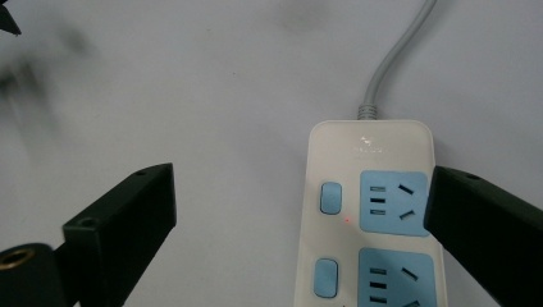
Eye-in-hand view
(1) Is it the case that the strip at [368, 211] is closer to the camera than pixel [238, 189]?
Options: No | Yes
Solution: Yes
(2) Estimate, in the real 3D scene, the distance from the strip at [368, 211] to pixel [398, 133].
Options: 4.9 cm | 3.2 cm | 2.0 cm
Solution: 4.9 cm
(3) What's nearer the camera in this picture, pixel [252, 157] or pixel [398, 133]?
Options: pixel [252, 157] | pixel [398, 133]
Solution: pixel [398, 133]
